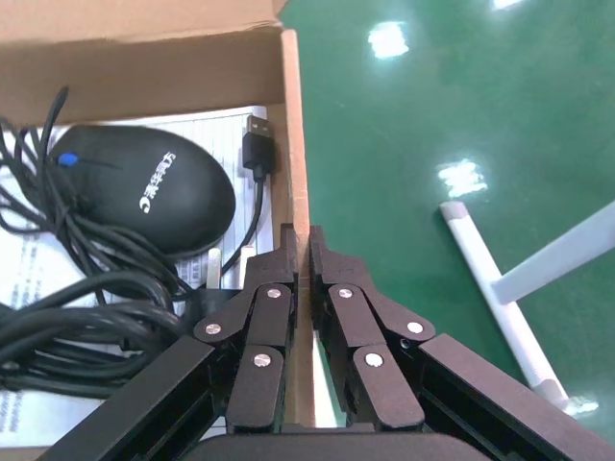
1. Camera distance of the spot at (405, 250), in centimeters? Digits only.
110.4
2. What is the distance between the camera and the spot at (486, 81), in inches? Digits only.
55.1
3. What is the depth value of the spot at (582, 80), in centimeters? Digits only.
145.9
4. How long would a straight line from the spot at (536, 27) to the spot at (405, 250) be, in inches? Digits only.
41.4
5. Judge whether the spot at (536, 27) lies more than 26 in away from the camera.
yes
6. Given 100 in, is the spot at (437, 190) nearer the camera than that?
yes
